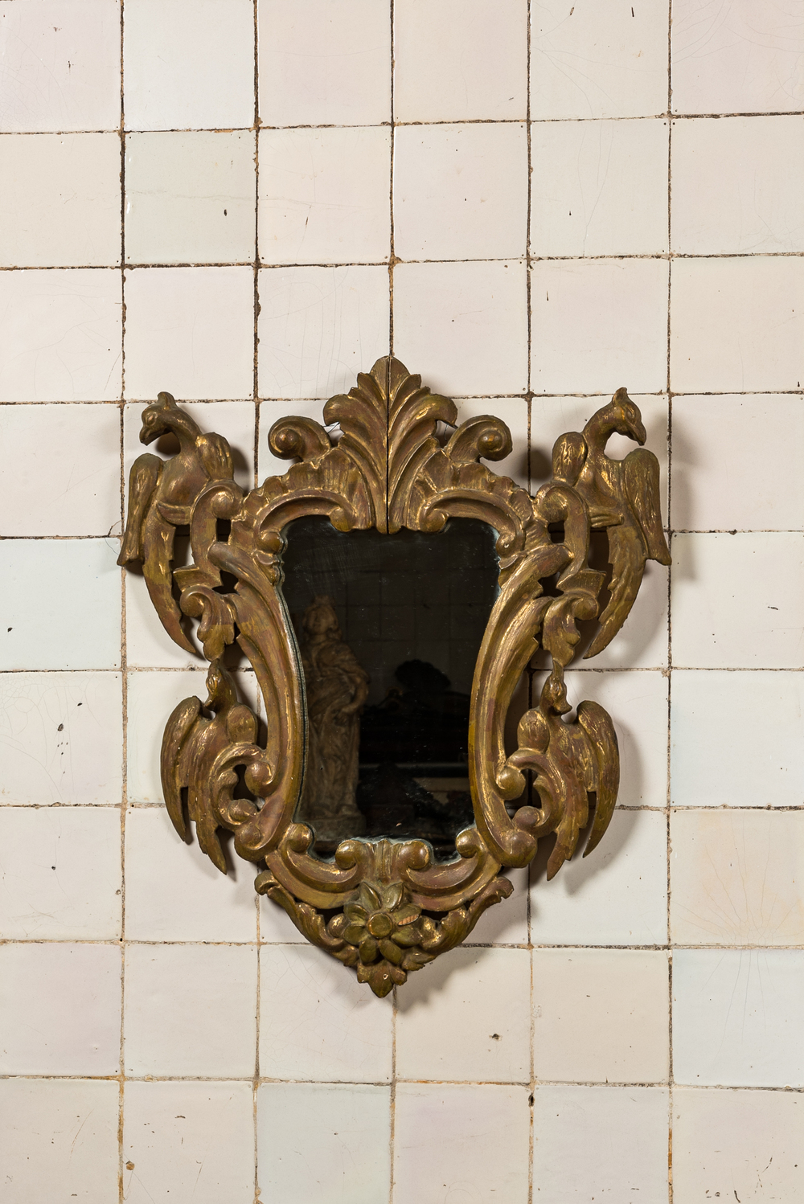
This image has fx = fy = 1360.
How long is the carved phoenix bird @ (615, 502) please? (Unit: cm)
=> Around 24 centimetres long.
Please report the distance between the lens and the carved phoenix bird @ (615, 502). (Unit: cm)
=> It's roughly 130 centimetres from the lens.
Teleop here, how wide is the mirror glass so I can set the jaws? (Unit: cm)
=> 16 centimetres wide.
